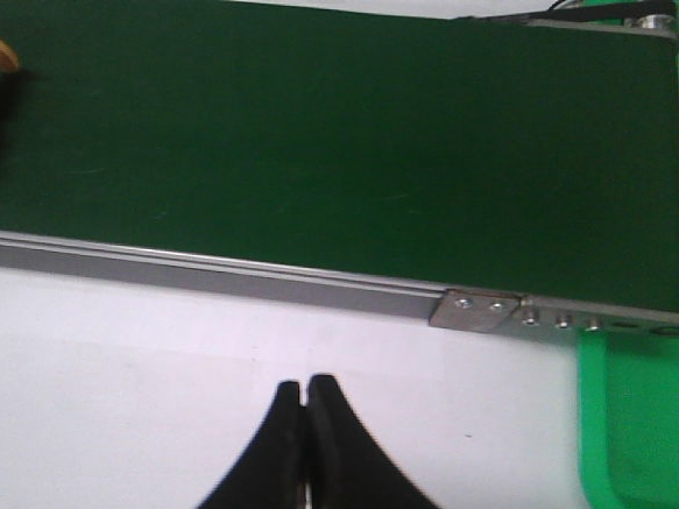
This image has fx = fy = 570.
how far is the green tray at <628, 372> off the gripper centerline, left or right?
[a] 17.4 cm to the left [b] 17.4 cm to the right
b
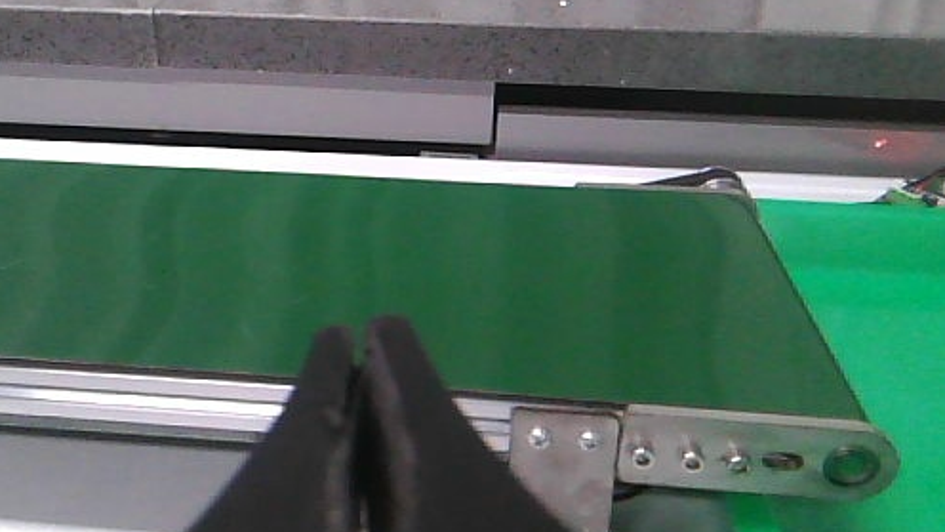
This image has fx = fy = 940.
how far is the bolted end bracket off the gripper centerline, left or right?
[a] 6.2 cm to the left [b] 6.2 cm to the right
b
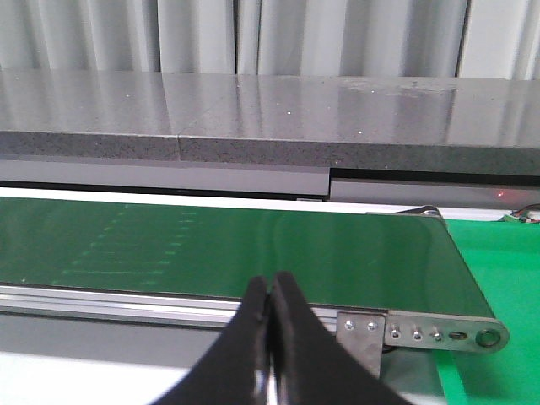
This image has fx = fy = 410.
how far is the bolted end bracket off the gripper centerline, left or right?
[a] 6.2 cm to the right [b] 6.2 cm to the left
a
